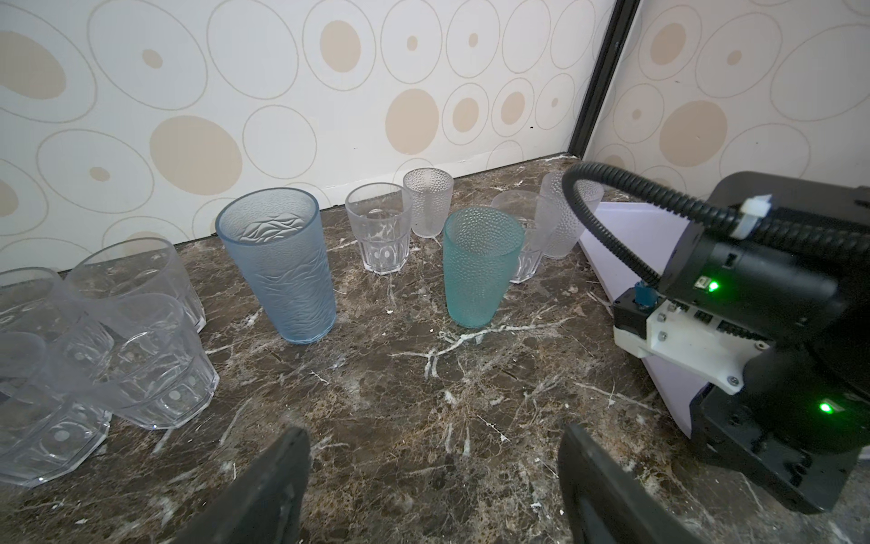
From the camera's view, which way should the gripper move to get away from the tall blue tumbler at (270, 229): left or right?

Right.

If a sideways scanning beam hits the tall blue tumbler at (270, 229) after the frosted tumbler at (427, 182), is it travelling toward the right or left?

Left.

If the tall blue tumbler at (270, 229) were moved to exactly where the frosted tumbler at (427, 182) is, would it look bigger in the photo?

No.

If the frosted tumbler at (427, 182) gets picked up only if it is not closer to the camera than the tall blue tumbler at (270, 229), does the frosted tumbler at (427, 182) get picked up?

Yes.

